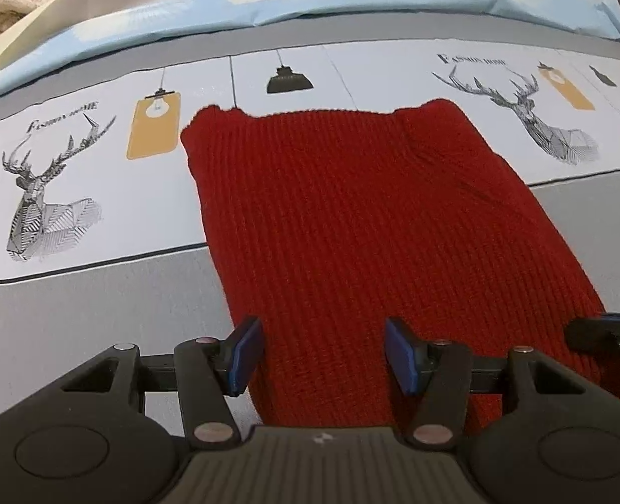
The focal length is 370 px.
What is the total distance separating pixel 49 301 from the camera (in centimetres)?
28.3

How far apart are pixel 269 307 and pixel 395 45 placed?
0.497 m

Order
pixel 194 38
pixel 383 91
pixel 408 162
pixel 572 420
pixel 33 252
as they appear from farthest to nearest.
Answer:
1. pixel 194 38
2. pixel 383 91
3. pixel 33 252
4. pixel 408 162
5. pixel 572 420

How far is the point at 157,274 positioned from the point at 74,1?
2.050 feet

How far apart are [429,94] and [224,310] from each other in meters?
0.373

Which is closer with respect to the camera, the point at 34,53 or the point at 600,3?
the point at 34,53

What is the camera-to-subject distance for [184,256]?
0.311 m

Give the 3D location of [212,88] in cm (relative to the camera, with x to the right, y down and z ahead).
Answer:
(-13.0, -21.1, 44.4)

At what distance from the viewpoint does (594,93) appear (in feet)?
1.587

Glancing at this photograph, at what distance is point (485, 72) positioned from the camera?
48.5 centimetres

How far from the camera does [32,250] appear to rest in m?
0.311

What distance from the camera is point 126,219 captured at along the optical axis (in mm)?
332

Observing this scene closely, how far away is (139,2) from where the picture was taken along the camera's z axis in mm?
559

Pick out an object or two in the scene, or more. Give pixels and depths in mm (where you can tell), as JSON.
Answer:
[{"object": "dark red ribbed knit garment", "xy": [362, 220]}, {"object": "bed cover", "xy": [61, 325], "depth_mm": 272}]

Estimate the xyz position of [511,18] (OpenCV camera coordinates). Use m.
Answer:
(0.450, -0.520, 0.628)

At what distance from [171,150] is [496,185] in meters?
0.325

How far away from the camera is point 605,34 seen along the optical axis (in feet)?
2.150

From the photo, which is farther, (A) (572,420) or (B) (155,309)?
(B) (155,309)
